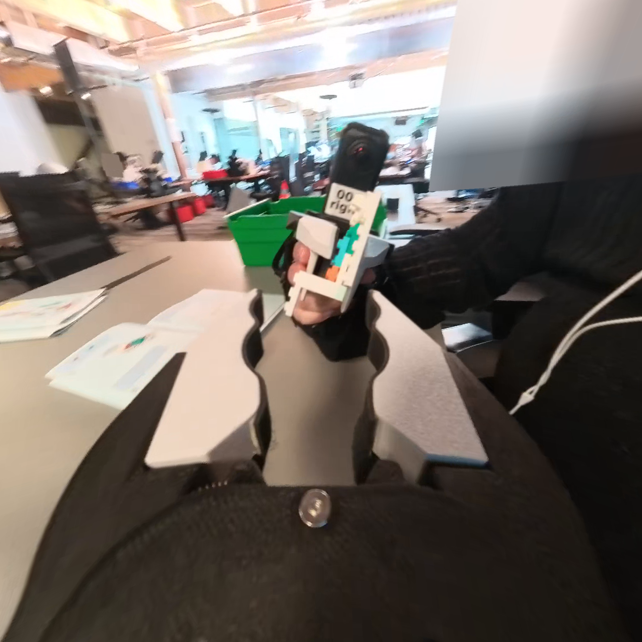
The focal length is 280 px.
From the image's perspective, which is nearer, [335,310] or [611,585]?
[611,585]

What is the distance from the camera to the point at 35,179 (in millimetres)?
1505

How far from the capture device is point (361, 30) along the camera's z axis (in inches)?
173.29

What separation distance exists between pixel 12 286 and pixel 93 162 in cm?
323.7

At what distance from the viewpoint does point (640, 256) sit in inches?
7.04

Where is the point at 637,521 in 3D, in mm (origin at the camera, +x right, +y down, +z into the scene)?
(163, 104, 144)

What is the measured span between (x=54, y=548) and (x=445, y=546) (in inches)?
2.65

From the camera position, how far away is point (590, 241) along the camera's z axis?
219 millimetres

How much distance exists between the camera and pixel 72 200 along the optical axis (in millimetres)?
1710

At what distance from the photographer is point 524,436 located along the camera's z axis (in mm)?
67

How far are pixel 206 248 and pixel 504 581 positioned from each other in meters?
0.80

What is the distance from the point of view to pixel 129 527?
5.1cm

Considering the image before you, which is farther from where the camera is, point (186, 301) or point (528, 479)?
point (186, 301)

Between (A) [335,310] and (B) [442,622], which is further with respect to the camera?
(A) [335,310]

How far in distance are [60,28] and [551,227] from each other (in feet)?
26.24

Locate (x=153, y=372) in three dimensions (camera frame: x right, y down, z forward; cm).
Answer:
(-16.6, 5.0, 27.1)

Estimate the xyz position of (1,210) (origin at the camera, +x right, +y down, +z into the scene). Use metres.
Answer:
(-2.220, -0.773, 1.892)

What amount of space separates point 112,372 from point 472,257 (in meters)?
0.42

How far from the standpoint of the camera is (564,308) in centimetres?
22.6

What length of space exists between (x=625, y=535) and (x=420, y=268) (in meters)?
0.27

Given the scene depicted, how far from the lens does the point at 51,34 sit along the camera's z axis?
4.30m

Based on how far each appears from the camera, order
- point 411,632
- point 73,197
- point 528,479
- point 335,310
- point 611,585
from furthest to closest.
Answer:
point 73,197 → point 335,310 → point 611,585 → point 528,479 → point 411,632

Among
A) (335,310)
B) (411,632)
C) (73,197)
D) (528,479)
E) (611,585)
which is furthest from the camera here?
(73,197)
